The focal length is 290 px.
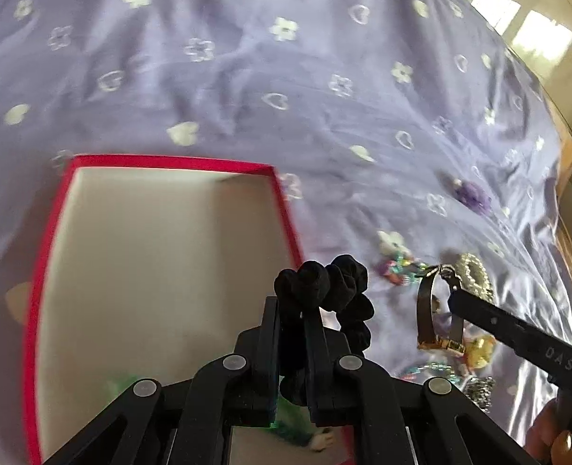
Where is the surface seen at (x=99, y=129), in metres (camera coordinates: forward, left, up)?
(0.277, 0.220, 0.121)

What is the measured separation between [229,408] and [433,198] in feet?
1.417

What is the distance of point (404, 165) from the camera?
432 mm

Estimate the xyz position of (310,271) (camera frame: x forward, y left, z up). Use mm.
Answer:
(112, -10, -15)

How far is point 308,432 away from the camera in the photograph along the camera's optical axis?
16.4cm

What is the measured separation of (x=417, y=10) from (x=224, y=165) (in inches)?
19.25

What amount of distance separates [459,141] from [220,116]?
509 millimetres

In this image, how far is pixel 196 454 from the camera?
4.5 centimetres

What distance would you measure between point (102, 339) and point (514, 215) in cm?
84.8

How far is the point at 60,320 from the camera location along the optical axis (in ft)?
0.531

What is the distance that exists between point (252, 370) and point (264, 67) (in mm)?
446

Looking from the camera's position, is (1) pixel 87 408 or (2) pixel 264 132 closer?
(1) pixel 87 408

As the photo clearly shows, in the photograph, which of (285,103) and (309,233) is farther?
(285,103)

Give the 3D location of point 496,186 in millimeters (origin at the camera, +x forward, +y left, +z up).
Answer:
(579, -518, 115)

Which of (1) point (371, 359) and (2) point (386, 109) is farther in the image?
(2) point (386, 109)

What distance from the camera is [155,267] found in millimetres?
219

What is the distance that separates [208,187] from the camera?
0.942 feet

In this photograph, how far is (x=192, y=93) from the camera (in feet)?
1.154

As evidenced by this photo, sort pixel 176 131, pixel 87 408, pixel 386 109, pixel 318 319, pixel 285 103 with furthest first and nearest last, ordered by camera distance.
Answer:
pixel 386 109 > pixel 285 103 > pixel 176 131 > pixel 87 408 > pixel 318 319

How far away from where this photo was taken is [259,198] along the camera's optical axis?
29.9 cm

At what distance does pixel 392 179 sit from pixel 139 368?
37.7 centimetres

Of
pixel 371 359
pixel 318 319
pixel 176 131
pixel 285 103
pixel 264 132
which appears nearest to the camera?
pixel 318 319

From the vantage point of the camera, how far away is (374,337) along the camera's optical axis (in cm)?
24.3
